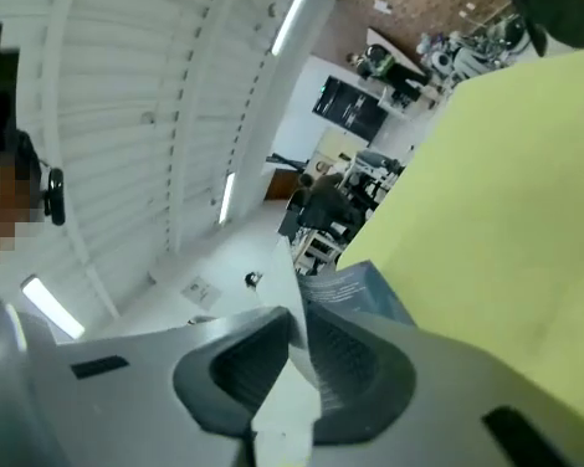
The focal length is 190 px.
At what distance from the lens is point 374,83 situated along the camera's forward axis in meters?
5.55

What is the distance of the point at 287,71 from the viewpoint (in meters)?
2.91

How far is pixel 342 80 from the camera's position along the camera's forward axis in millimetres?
6368

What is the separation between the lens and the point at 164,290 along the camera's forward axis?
9.734ft

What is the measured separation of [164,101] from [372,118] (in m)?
8.11

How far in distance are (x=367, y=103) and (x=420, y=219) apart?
29.317 feet

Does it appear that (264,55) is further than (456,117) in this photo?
Yes

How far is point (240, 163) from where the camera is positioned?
12.541 ft

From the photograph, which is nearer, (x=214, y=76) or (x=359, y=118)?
(x=214, y=76)

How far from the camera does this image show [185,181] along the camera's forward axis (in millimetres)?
2822

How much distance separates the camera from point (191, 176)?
2892 millimetres

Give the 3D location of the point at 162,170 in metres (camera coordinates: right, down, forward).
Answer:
(-1.789, -0.830, 2.215)

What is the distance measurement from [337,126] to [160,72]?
7793 millimetres

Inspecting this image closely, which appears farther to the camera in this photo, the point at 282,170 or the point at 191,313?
the point at 282,170

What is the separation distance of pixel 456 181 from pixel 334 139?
596.0cm

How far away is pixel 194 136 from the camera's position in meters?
2.39

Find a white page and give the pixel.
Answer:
[285,401]

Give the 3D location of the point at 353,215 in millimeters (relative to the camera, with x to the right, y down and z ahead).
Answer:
(630, -181, 1866)
